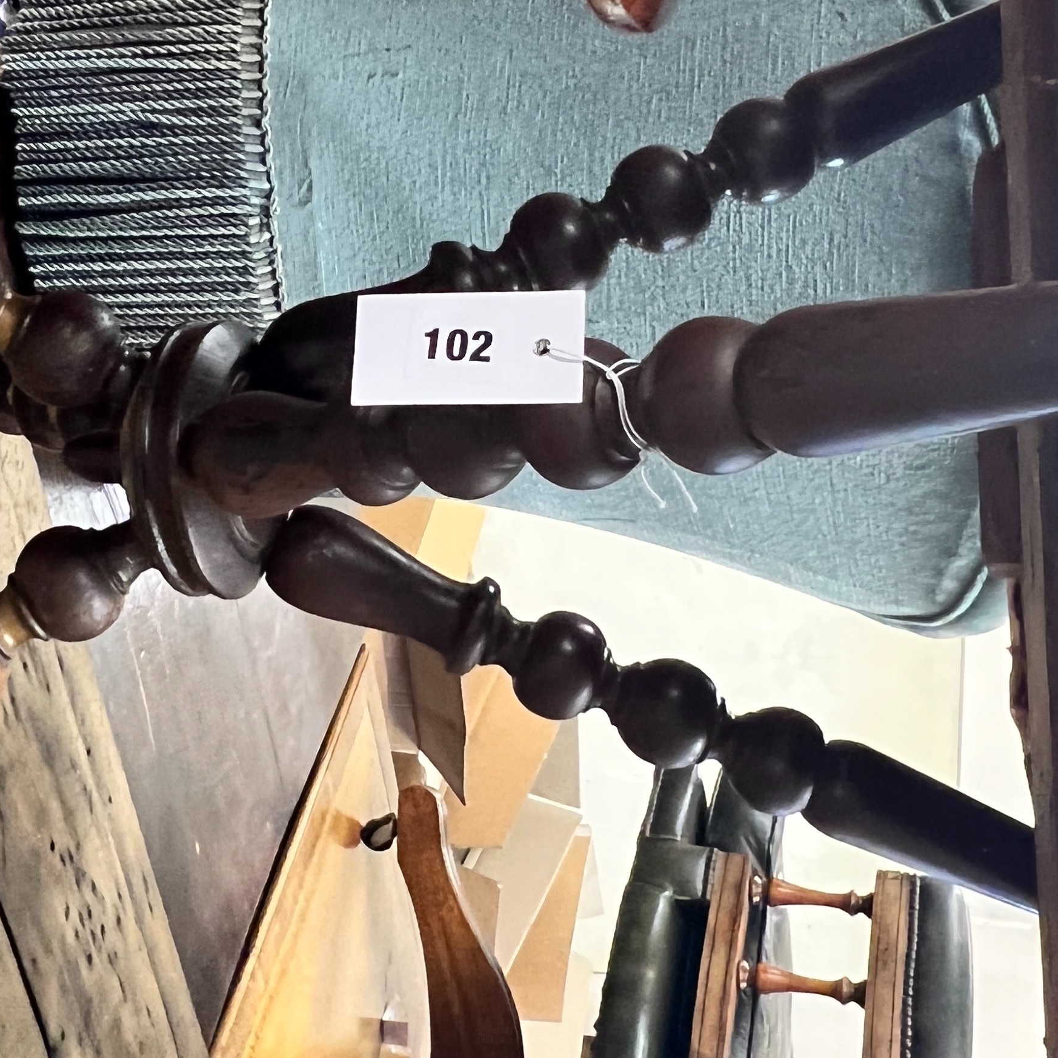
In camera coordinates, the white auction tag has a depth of 0.693 meters.
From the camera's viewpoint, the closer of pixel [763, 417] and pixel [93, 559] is pixel [763, 417].
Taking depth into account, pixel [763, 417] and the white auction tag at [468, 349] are 0.110 meters apart.
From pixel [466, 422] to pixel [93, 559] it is 0.166 meters.
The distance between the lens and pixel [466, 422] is 0.700 meters.
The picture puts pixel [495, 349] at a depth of 0.689 meters.
